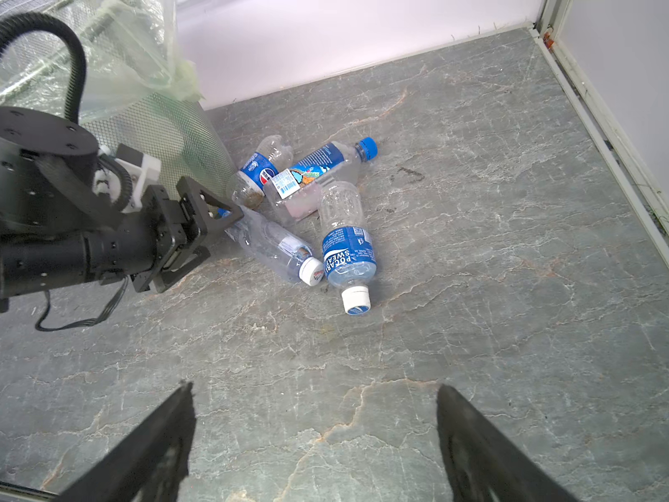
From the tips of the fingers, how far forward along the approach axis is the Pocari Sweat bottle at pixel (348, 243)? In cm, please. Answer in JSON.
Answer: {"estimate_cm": 23}
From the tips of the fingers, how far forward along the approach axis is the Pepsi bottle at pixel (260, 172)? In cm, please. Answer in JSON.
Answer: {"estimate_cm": 40}
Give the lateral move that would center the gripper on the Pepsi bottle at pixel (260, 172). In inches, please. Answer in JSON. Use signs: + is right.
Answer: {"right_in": -3}
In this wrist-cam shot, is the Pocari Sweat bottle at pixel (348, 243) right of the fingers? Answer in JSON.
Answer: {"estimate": true}
